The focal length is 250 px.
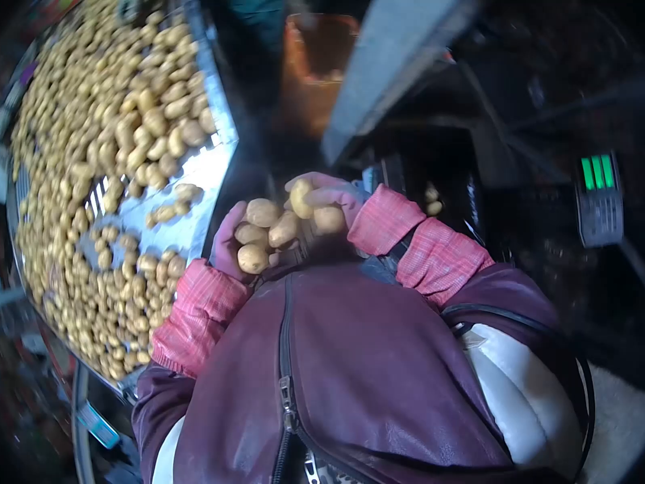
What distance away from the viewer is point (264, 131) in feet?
3.212

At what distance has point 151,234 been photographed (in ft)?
1.451

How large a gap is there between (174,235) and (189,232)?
0.039 meters

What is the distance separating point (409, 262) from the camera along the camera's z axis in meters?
0.318

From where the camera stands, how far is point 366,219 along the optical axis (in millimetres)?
343

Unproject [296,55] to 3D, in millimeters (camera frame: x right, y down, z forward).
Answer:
(-71, -504, 526)

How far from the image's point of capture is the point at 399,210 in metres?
0.325

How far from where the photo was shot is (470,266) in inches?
10.80

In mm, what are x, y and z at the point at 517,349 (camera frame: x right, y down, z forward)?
(136, 75, 120)

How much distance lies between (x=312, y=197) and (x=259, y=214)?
0.257ft

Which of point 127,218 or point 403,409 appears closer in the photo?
point 403,409

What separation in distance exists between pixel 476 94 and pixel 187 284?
1.955 meters

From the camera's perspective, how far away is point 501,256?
75.8 cm

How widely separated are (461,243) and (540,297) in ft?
0.464

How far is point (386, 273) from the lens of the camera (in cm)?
34.5

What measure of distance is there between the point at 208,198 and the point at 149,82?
0.297 meters

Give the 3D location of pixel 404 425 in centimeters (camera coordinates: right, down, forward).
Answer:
(4.3, 9.6, 9.8)

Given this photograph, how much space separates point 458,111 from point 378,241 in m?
1.493

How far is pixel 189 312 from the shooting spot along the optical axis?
0.961 feet
